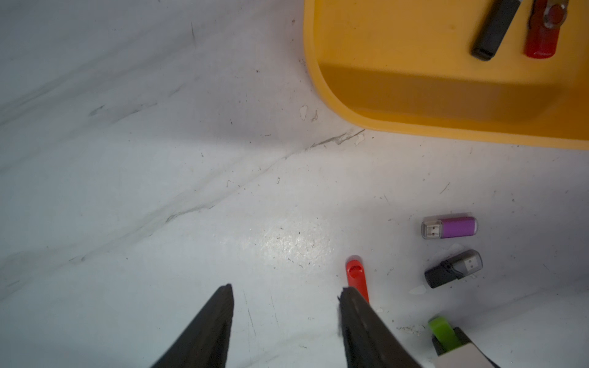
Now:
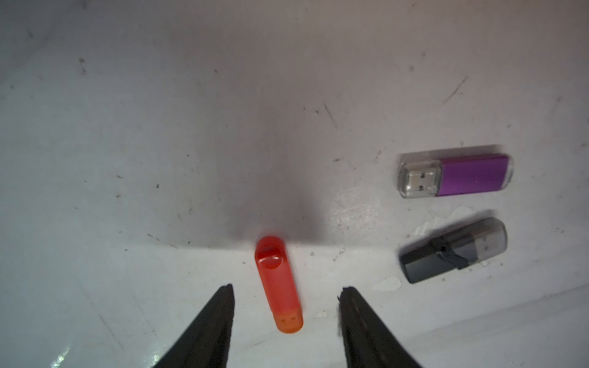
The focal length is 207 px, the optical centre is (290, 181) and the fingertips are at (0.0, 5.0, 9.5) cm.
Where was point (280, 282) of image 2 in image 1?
[359, 286]
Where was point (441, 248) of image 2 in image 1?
[447, 266]
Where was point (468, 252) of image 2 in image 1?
[462, 269]
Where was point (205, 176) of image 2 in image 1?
[324, 227]
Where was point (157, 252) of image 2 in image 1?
[291, 269]
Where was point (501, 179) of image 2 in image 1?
[473, 229]
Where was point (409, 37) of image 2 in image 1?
[422, 167]
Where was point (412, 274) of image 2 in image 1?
[432, 282]
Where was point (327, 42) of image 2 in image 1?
[386, 169]
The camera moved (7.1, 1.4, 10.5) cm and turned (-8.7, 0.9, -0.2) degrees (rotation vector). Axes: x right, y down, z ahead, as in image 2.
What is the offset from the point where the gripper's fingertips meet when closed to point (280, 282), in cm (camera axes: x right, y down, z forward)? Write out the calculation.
Same point in image 1: (359, 286)
Lens distortion: small
Without the rotation = (359, 286) rotated by (8.7, -0.9, 0.2) degrees = (351, 249)
Parallax in x = 351 - 280 = 71 px
Pixels from centre = 351 - 290 = 61 px
Depth = (focal length * move right - pixels from centre * move ahead) / parallax = (207 * 7.1 - 61 * 10.5) / 71 = (1469.7 - 640.5) / 71 = 829.2 / 71 = 11.7 cm
Right of the camera ≈ -0.6 cm
Down from the camera ≈ 5.3 cm
Offset = (right, down, depth) - fingertips = (-0.6, 5.3, 11.7) - (0.0, 5.0, 9.5) = (-0.6, 0.3, 2.2) cm
If I closed now, would that point be between the fingertips? no
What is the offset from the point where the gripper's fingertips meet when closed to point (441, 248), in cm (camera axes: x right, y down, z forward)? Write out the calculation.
Same point in image 1: (447, 266)
Lens distortion: small, but non-square pixels can throw off triangulation
Depth by eye ≈ 11.0 cm
Right of the camera ≈ 8.1 cm
Down from the camera ≈ 3.4 cm
Offset = (right, down, depth) - fingertips = (8.1, 3.4, 11.0) - (0.0, 5.0, 9.5) = (8.1, -1.6, 1.5) cm
If I closed now, would that point be between the fingertips? no
